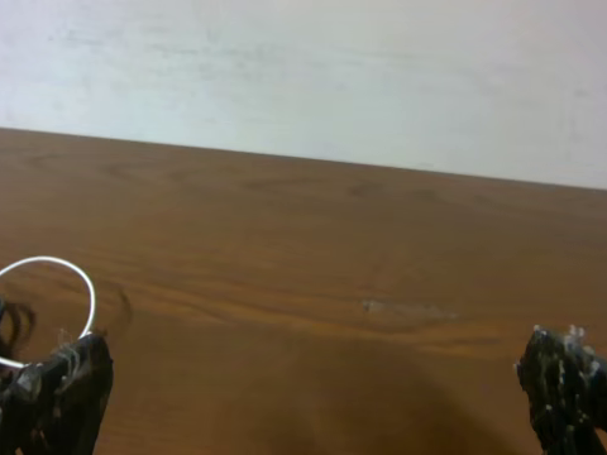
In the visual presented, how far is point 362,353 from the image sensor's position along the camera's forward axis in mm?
316

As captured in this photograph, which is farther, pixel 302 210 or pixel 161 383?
pixel 302 210

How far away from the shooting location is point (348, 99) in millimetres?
579

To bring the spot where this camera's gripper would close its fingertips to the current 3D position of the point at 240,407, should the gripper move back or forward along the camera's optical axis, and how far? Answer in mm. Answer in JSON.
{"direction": "forward", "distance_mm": 176}

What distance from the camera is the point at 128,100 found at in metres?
0.623

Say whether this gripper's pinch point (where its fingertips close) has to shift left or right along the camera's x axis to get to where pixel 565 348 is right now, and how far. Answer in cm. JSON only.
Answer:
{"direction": "right", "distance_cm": 5.0}

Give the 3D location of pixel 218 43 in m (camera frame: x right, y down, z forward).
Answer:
(-0.117, -0.254, 0.563)

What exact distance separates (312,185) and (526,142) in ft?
1.024

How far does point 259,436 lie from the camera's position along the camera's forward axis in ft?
0.835

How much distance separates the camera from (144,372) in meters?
0.291

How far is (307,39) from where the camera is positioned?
21.47 inches

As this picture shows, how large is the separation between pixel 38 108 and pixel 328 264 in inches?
21.82

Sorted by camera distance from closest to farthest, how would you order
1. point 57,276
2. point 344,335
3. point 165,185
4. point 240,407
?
point 240,407, point 344,335, point 57,276, point 165,185

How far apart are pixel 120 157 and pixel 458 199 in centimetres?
48.4

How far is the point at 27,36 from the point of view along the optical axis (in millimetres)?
593

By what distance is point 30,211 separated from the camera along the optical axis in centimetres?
46.5

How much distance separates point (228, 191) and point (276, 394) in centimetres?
30.8

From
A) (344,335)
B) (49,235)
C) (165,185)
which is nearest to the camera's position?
(344,335)

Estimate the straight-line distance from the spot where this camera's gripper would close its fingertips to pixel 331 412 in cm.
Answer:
19.8

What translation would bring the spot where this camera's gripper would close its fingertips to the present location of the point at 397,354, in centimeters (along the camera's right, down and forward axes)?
(7.2, 6.4, 22.1)

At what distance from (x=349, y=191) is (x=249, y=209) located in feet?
0.458

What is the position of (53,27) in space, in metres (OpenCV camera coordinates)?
(-0.355, -0.285, 0.581)

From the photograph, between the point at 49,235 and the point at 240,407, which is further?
the point at 49,235

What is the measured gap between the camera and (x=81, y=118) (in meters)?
0.649

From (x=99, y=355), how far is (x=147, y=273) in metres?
0.308

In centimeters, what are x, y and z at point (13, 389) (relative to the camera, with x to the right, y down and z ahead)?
(-5.1, 2.9, 7.2)

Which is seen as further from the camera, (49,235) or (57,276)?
(49,235)
